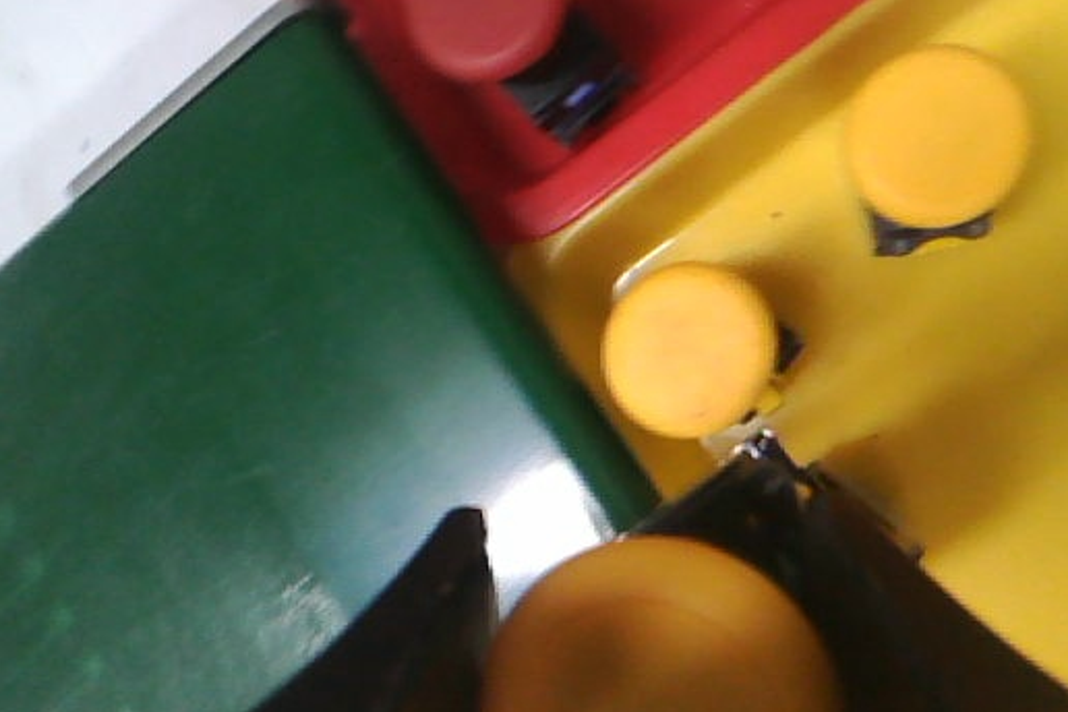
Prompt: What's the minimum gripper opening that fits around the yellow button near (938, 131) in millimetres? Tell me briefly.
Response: Around 37 millimetres, I'd say.

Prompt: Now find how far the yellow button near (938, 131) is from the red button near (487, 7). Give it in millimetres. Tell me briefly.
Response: That's roughly 103 millimetres.

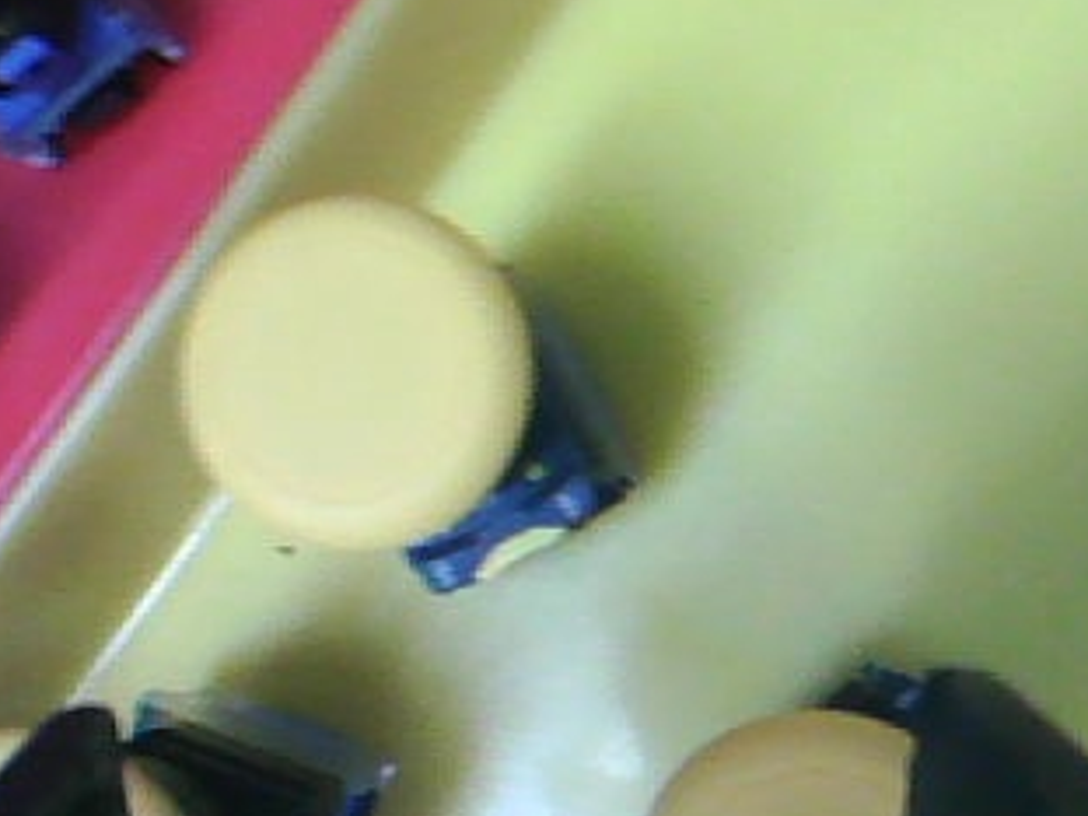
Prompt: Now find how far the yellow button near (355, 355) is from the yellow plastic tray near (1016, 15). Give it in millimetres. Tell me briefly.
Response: That's roughly 120 millimetres.

